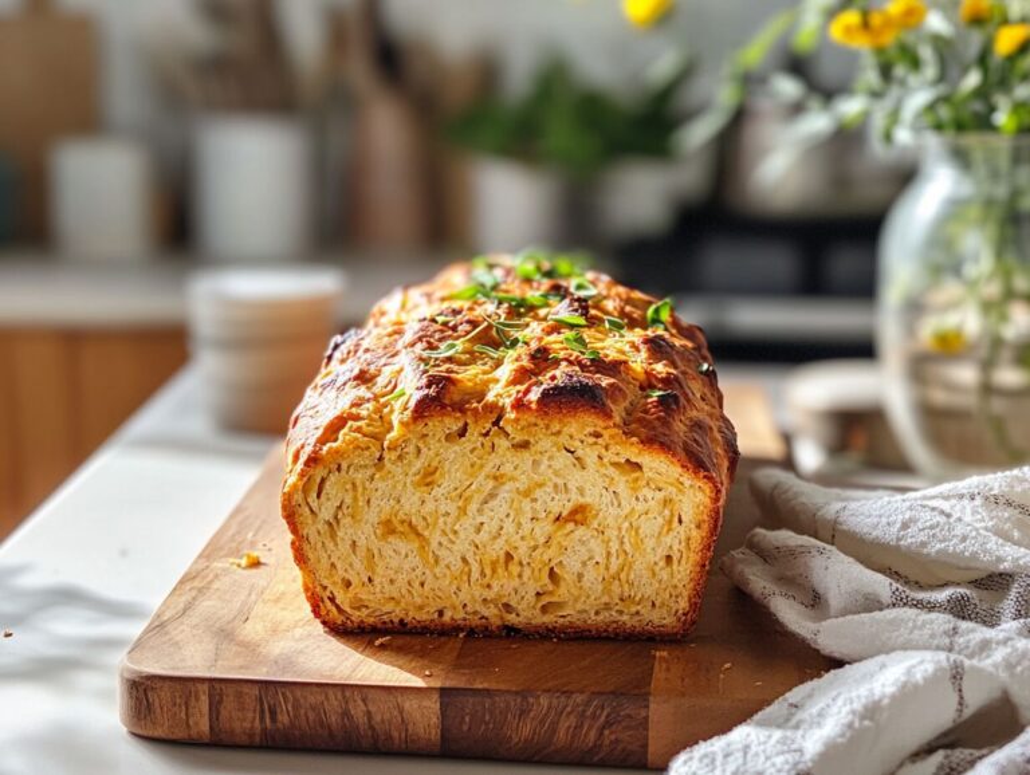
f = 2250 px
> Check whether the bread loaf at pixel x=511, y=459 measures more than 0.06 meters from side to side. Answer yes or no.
Yes
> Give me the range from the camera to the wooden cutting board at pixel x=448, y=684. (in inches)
About 23 inches from the camera.
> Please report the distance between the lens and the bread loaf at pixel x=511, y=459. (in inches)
The camera is 24 inches from the bread loaf at pixel x=511, y=459.
